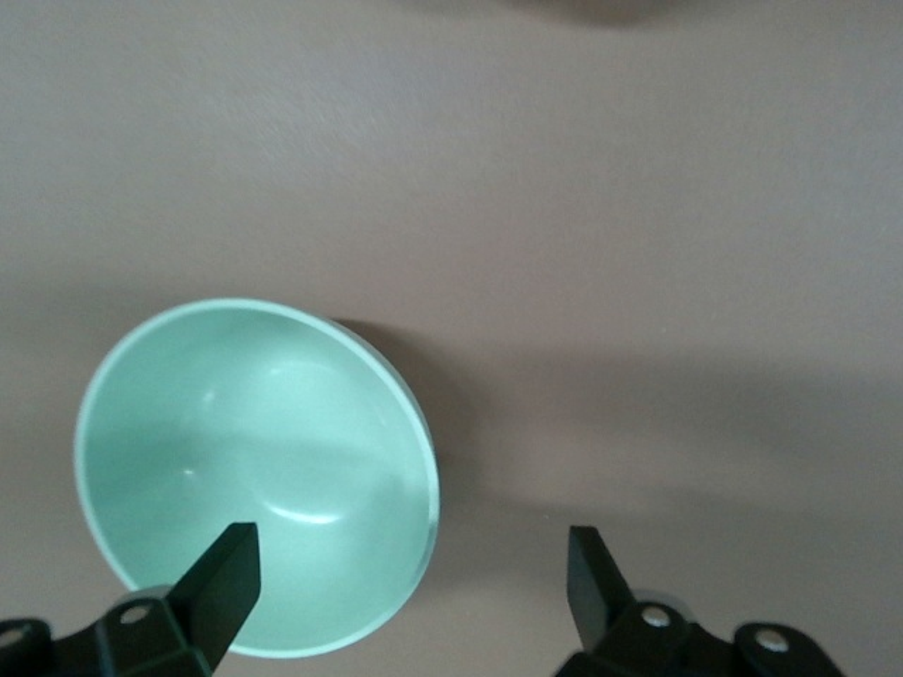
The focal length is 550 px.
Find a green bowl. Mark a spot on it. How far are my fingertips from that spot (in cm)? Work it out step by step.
Where the fingertips would meet: pixel (419, 539), depth: about 16.4 cm
Green bowl: pixel (236, 409), depth: about 23.8 cm
Forward = object depth - fingertip depth = 23.8 - 16.4 = 7.4 cm
Right of the fingertips: about -8.5 cm
Down from the fingertips: about -3.0 cm
Distance = sqrt(forward^2 + right^2 + down^2) = sqrt(7.4^2 + (-8.5)^2 + (-3.0)^2) = 11.7 cm
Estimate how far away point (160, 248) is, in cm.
23.8
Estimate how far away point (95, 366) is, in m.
0.253
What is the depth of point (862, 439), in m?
0.213
